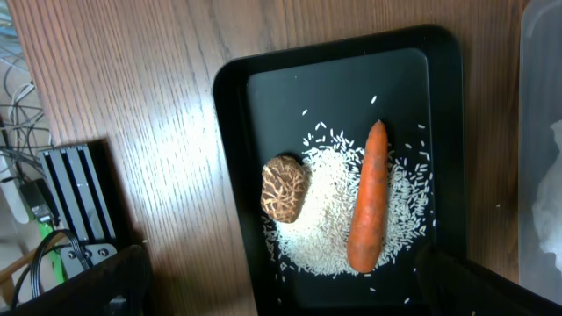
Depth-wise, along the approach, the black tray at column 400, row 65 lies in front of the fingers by 17.8 centimeters.
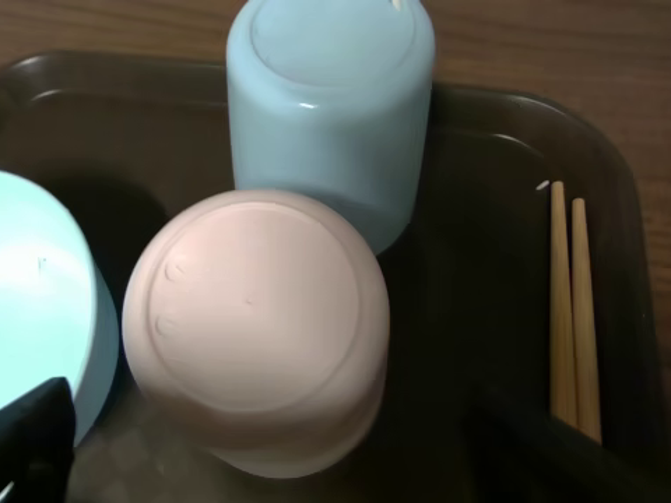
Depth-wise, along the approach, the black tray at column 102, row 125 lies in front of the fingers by 15.6 centimeters.
